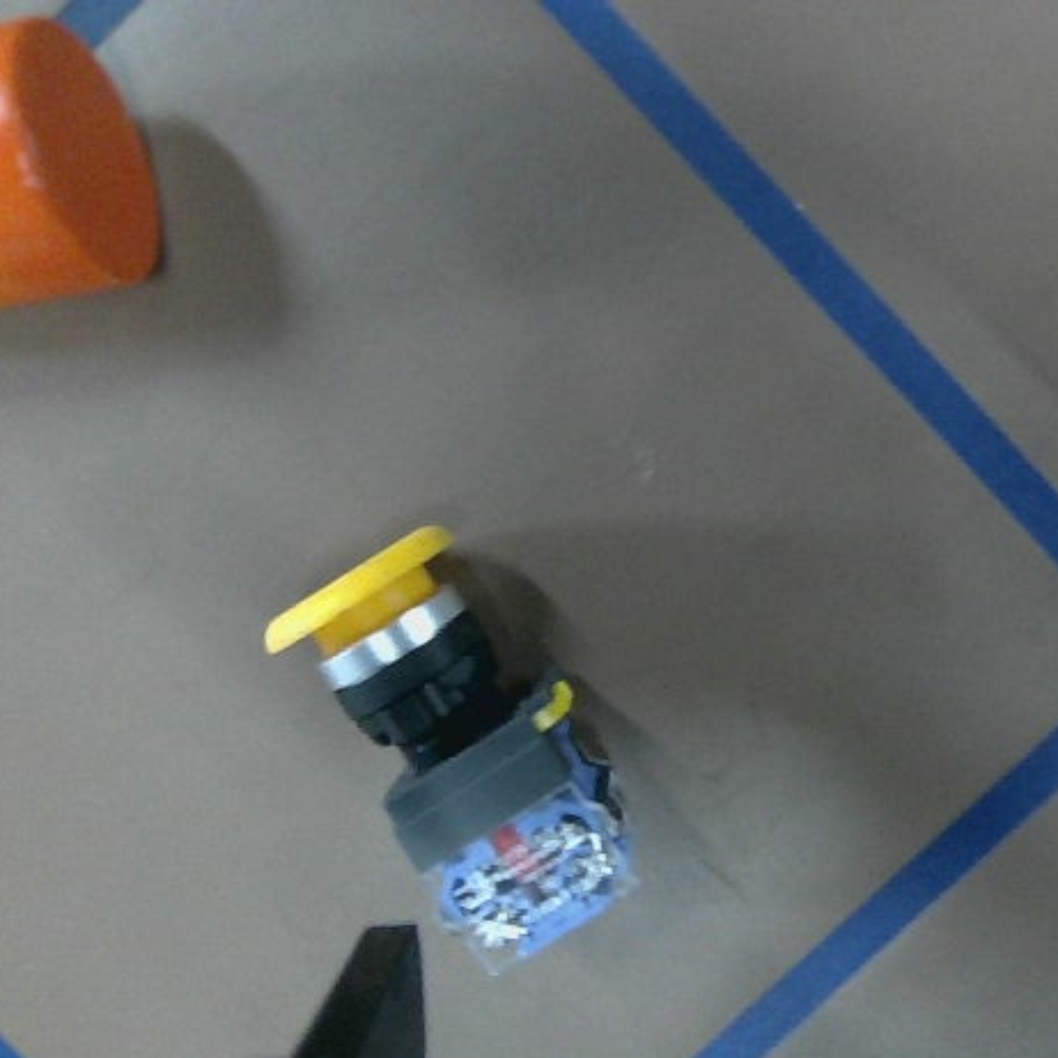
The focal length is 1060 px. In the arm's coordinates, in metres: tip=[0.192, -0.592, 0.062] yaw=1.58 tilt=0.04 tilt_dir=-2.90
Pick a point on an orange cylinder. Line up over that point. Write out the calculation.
Orange cylinder: pixel (33, 164)
Going straight down, the gripper lands at: (732, 816)
Error right in the picture ≈ -0.113 m
Error up in the picture ≈ 0.121 m
Picture right, in the arm's axes = (cos(yaw), sin(yaw)) = (cos(1.58), sin(1.58)) = (-0.009, 1.000)
Picture up, in the arm's axes = (-sin(yaw), cos(yaw)) = (-1.000, -0.009)
Move = error right × picture right + error up × picture up = -0.113 × (-0.009, 1.000) + 0.121 × (-1.000, -0.009) = (-0.120, -0.114) m
New position = tip + move = (0.192, -0.592) + (-0.120, -0.114) = (0.072, -0.706) m
Length of the move = √((-0.120)² + (-0.114)²) = 0.166 m
Already lined up (within 0.02 m)? 0.166 ≥ 0.02, so no
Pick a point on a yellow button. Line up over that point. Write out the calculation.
Yellow button: pixel (446, 747)
Going straight down, the gripper lands at: (732, 816)
Error right in the picture ≈ -0.052 m
Error up in the picture ≈ 0.022 m
Picture right, in the arm's axes = (cos(yaw), sin(yaw)) = (cos(1.58), sin(1.58)) = (-0.009, 1.000)
Picture up, in the arm's axes = (-sin(yaw), cos(yaw)) = (-1.000, -0.009)
Move = error right × picture right + error up × picture up = -0.052 × (-0.009, 1.000) + 0.022 × (-1.000, -0.009) = (-0.022, -0.052) m
New position = tip + move = (0.192, -0.592) + (-0.022, -0.052) = (0.170, -0.644) m
Length of the move = √((-0.022)² + (-0.052)²) = 0.056 m
Already lined up (within 0.02 m)? 0.056 ≥ 0.02, so no
